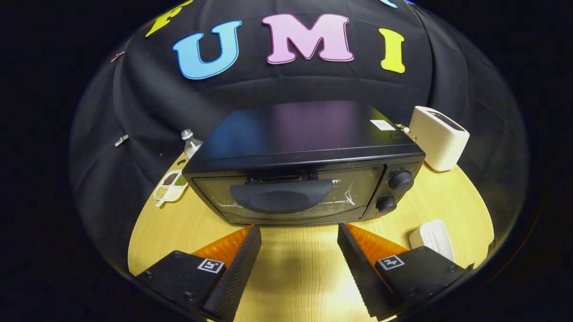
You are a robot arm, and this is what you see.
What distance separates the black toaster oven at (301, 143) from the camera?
177 mm.
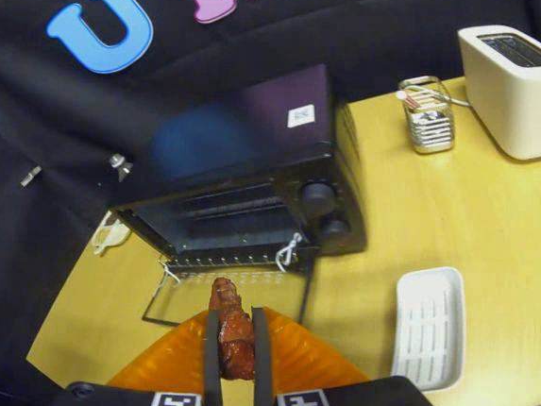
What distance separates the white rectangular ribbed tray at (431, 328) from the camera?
270 mm.
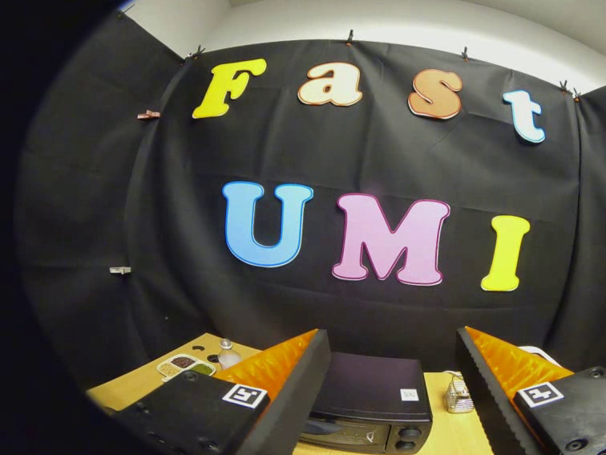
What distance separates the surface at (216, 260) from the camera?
931 mm.
